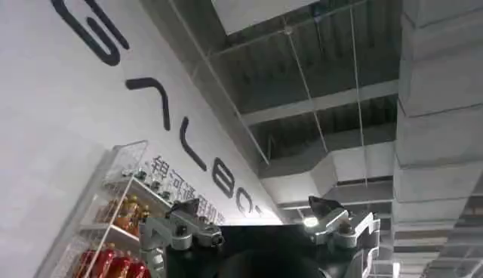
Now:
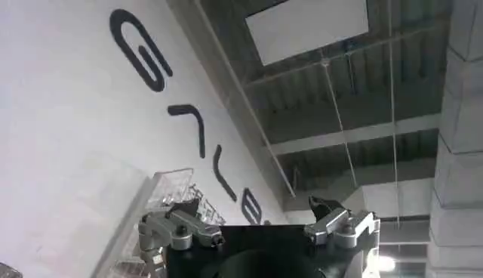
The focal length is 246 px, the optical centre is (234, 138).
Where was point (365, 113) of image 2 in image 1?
[333, 80]
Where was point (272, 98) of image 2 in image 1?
[242, 69]
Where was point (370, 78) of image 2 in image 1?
[337, 44]
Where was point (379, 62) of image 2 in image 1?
[345, 27]
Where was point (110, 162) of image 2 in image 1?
[64, 136]
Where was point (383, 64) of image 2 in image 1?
[348, 29]
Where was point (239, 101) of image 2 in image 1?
[207, 72]
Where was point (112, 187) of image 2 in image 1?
[69, 162]
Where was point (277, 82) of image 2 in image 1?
[245, 52]
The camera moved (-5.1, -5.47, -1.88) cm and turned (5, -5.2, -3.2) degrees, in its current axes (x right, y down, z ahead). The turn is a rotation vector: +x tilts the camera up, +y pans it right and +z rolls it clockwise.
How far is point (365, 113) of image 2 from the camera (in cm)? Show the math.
Match in image 1: (333, 80)
Lens distortion: small
Without the rotation = (333, 80) rotated by (-5, 5.2, 3.2) degrees = (361, 107)
Parallax in y = 107 - 113 = -6 px, too small to triangulate
Estimated depth ~ 201.1 cm
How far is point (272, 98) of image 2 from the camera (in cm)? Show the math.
Match in image 1: (242, 69)
Lens distortion: small
Without the rotation = (242, 69) rotated by (-5, 5.2, 3.2) degrees = (267, 92)
Parallax in y = 92 - 98 = -6 px, too small to triangulate
Estimated depth ~ 230.8 cm
